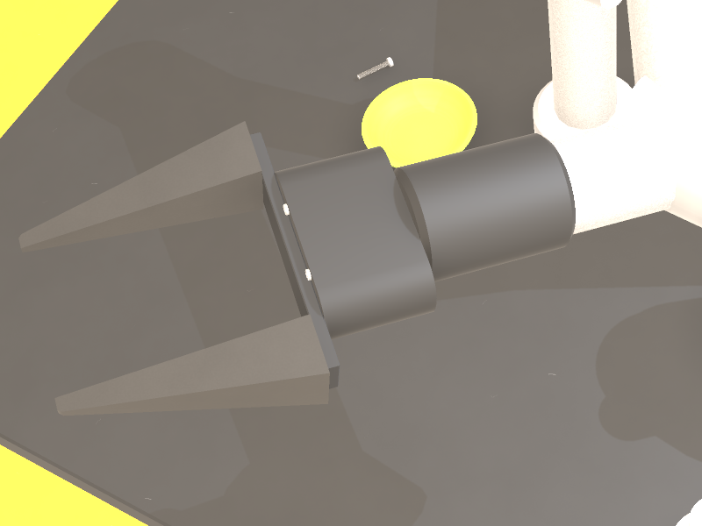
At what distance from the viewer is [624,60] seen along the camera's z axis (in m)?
1.002

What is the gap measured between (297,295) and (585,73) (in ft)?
1.290

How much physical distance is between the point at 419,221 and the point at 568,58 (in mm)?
360

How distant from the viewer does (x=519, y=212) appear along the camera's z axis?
0.560 m

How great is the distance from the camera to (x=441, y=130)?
0.990 meters

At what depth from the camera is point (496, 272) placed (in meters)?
0.914

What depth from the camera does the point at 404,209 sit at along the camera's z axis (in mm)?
563

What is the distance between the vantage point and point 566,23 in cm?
84.3

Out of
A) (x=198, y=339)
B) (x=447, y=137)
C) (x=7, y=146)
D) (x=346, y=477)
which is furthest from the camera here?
(x=7, y=146)

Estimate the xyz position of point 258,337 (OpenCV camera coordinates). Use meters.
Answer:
(-0.039, 0.031, 0.534)

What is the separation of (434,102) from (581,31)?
182 mm

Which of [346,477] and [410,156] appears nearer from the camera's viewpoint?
[346,477]

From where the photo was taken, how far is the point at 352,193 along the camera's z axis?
566 mm

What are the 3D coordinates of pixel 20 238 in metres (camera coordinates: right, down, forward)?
(-0.146, -0.011, 0.566)

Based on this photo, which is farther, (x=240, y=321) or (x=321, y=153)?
(x=321, y=153)

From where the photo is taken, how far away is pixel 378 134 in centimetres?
99.2

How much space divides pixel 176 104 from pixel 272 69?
0.276ft

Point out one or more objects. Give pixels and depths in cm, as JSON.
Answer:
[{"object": "bolt", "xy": [377, 67], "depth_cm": 103.6}]
